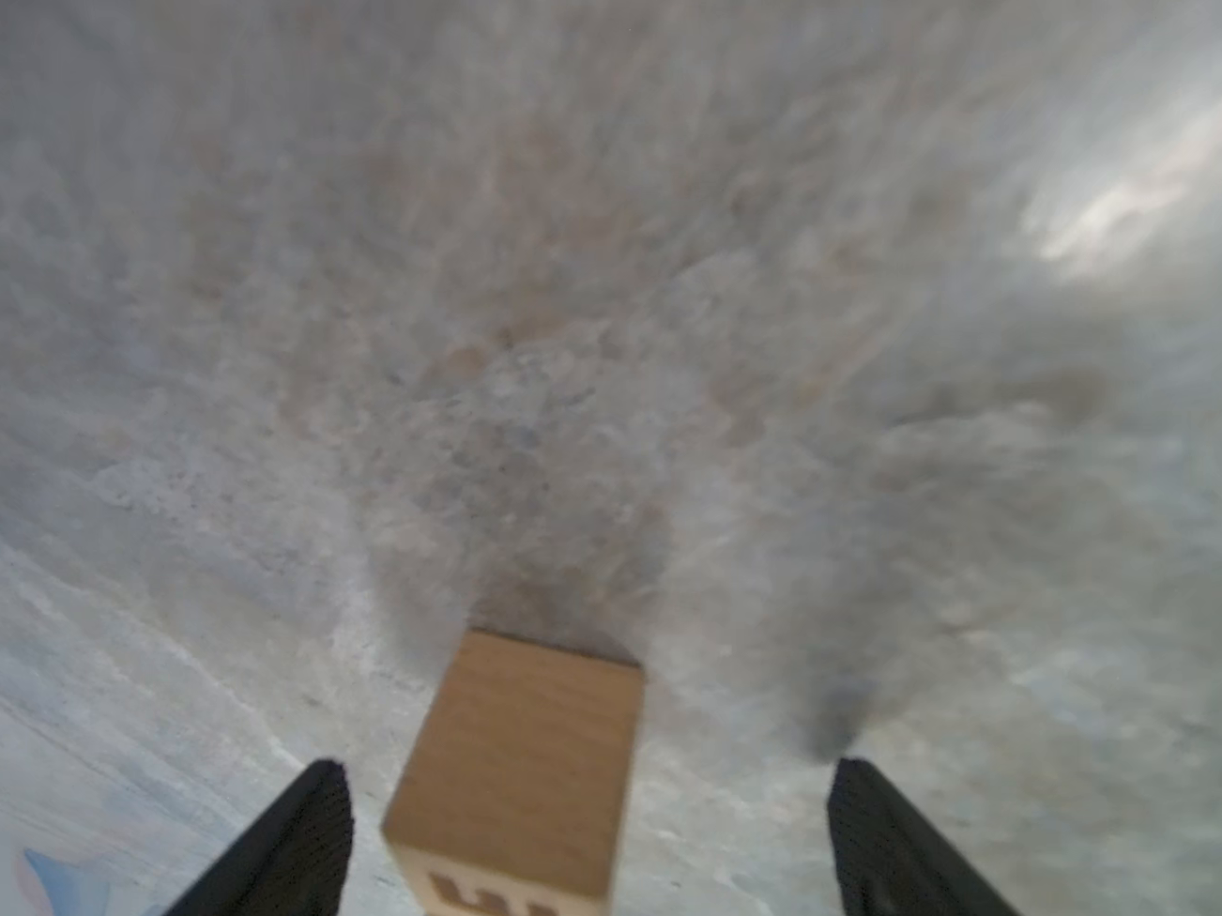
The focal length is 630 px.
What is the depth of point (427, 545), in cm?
9.1
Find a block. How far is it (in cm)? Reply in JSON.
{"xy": [512, 791], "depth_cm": 8.4}
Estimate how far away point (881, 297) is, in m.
0.054
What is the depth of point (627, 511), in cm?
7.7
